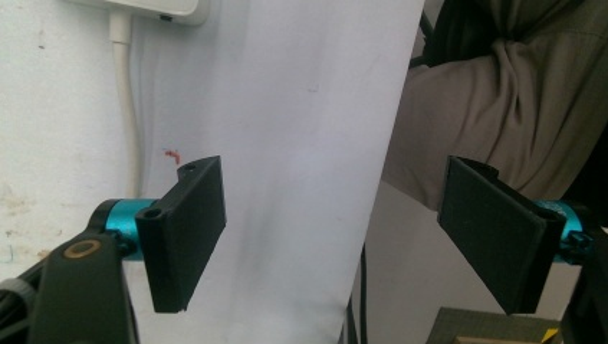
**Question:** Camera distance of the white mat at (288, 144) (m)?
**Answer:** Approximately 0.215 meters

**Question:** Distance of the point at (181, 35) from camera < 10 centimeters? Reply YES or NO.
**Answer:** NO

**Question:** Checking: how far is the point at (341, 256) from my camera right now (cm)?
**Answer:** Approximately 24.7 centimeters

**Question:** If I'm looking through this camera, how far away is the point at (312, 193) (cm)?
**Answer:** Approximately 22.8 centimeters

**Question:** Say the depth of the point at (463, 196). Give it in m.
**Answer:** Approximately 0.101 meters

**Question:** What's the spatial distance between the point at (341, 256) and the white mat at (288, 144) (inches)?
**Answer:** Approximately 3.9 inches

